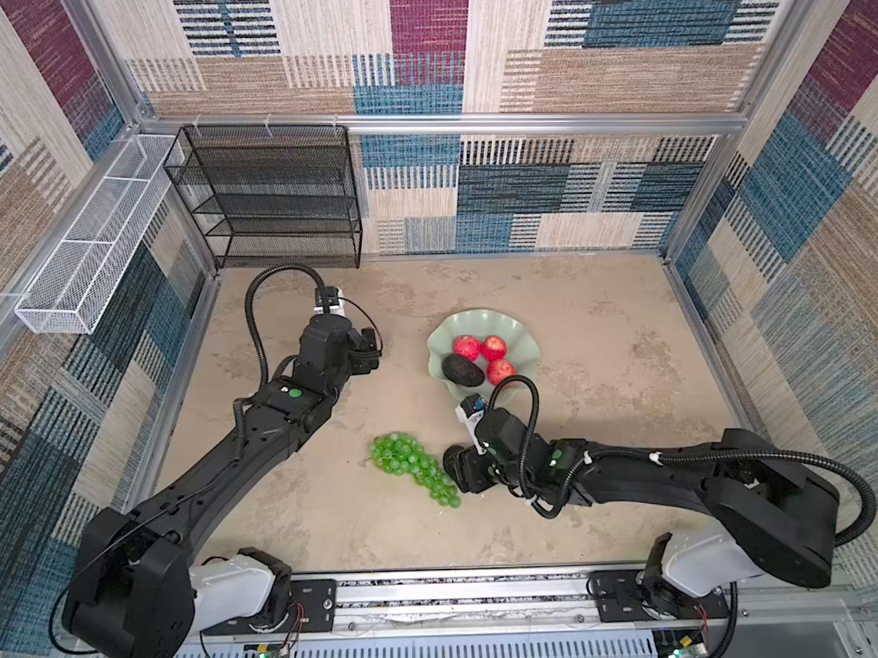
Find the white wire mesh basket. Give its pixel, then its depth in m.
(68, 296), 0.713 m
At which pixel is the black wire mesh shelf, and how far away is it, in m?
(259, 196), 1.121 m
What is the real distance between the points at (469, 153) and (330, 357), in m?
0.620
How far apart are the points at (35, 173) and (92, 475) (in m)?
0.498
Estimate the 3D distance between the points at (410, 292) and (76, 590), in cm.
83.7
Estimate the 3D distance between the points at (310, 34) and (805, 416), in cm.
109.6
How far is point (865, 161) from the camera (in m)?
0.714
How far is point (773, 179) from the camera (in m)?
0.902
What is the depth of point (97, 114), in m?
0.858
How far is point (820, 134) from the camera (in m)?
0.797
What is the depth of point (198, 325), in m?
1.160
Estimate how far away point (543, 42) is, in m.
0.867
